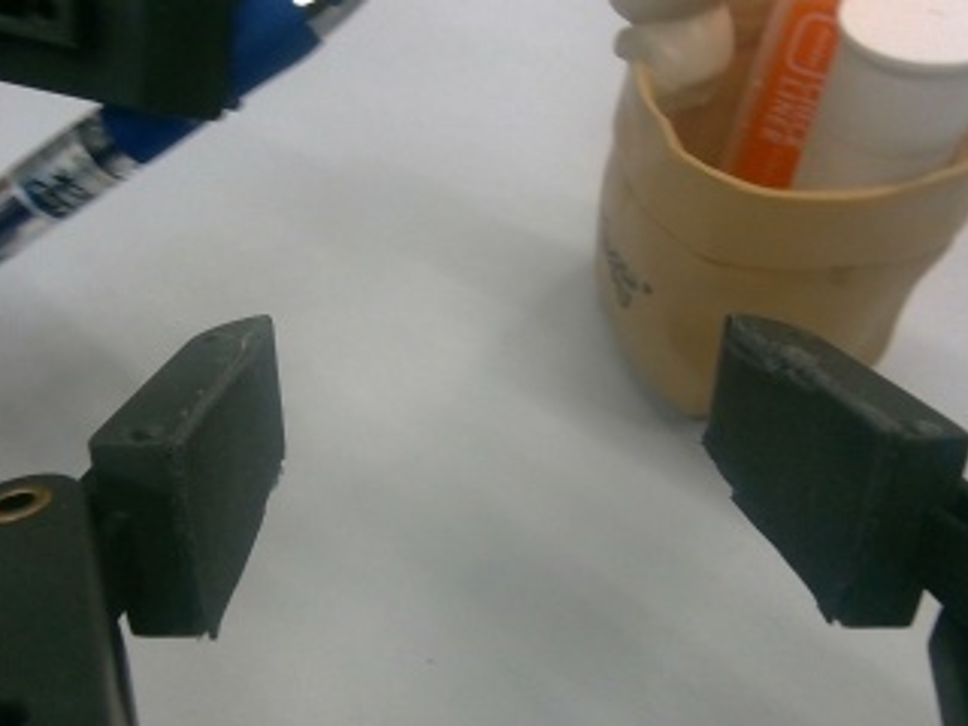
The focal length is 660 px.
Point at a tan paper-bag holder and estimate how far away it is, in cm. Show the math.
Position in the image: (721, 246)
Endpoints: (606, 178), (922, 270)
Apparent size = sqrt((922 - 606)^2 + (270 - 178)^2) = 329 px
Actual size ≈ 6.8 cm
Depth = focal length * actual size / apparent size = 660 * 6.8 / 329 = 13.6 cm
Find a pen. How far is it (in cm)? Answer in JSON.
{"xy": [95, 152], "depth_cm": 10.8}
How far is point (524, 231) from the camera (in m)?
0.224
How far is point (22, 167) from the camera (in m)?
0.112
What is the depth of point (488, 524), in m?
0.164
